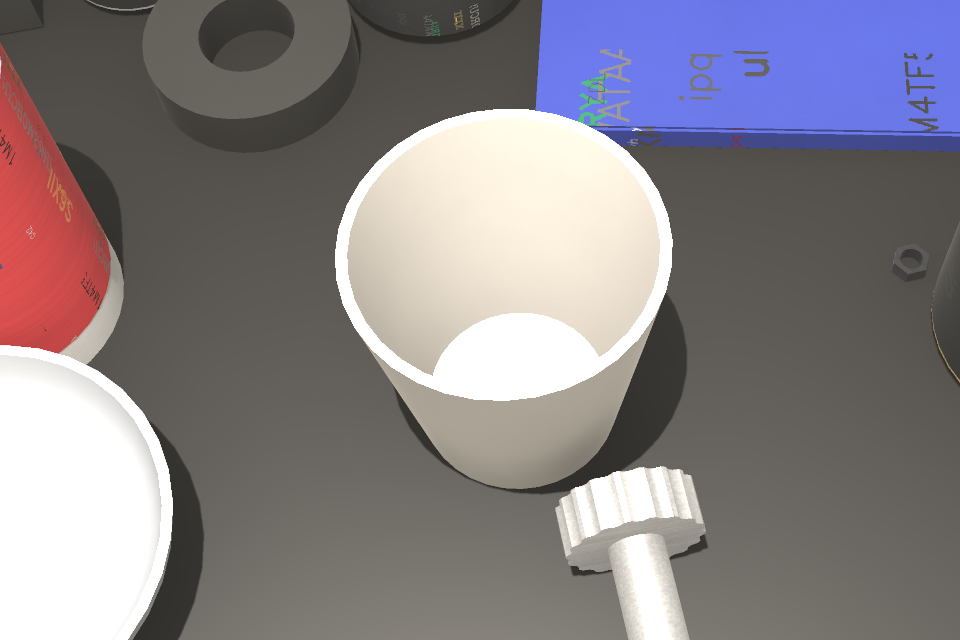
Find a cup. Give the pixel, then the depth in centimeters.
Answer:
[507, 286], 45.5 centimeters

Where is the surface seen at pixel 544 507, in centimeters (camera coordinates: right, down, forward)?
(1.8, 5.4, 44.0)

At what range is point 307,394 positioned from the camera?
46.2 centimetres

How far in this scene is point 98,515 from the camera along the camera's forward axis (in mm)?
444

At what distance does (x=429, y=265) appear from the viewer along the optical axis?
0.43 metres

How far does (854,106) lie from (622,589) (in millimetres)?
180

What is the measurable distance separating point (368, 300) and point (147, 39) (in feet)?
0.53

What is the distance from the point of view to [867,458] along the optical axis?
44.1 centimetres

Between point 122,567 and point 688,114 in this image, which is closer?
point 122,567

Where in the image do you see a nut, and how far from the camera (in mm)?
[914,254], 468 mm

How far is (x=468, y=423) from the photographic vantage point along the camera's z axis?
0.38 metres

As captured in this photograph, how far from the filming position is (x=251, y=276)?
0.48 m

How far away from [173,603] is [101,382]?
6.6 cm

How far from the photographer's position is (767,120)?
48.6cm

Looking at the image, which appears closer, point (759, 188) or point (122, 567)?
point (122, 567)

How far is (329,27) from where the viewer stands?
0.50 m

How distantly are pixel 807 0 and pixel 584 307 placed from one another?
0.460 ft

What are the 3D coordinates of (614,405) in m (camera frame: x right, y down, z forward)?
(0.036, 0.023, 0.409)
